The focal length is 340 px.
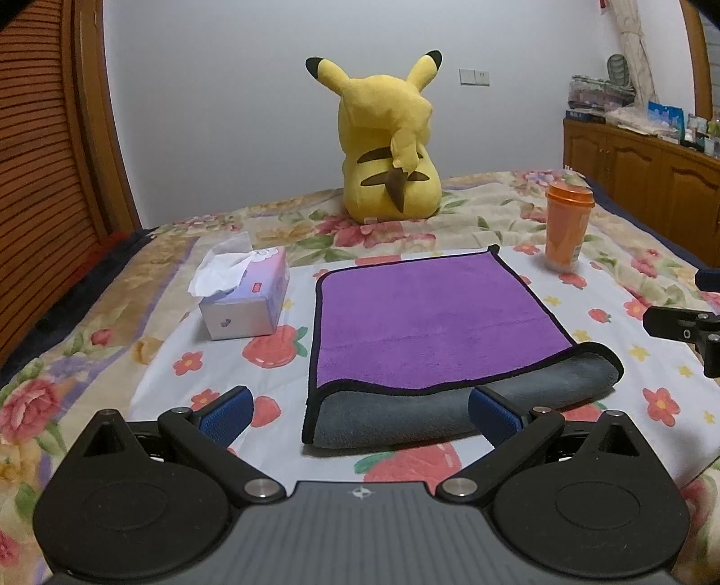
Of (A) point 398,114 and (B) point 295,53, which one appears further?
(B) point 295,53

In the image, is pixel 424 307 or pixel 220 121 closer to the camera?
pixel 424 307

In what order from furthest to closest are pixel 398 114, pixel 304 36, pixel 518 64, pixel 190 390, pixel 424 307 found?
pixel 518 64, pixel 304 36, pixel 398 114, pixel 424 307, pixel 190 390

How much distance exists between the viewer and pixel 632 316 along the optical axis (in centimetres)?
35.2

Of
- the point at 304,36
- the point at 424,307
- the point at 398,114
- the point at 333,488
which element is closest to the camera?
the point at 333,488

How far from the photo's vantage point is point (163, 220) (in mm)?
1639

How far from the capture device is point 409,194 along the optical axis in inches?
27.21

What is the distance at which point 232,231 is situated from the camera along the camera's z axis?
2.651 feet

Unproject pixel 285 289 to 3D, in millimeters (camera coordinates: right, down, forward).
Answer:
(-116, -34, 487)

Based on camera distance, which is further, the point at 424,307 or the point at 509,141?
the point at 509,141

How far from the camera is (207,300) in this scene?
0.37 m

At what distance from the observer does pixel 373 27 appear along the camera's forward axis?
3.944 ft

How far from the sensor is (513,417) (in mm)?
100

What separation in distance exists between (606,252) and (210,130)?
174.6 cm

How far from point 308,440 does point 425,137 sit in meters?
0.74

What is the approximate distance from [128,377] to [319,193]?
0.77 meters

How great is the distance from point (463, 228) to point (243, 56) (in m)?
1.46

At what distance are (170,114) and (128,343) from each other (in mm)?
1547

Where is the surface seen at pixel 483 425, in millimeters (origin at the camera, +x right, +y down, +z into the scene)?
(48, 45, 122)

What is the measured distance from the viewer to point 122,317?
1.550ft

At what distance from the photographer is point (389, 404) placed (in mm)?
266

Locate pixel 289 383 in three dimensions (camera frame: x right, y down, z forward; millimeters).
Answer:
(-75, 73, 328)

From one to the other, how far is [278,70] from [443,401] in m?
1.69
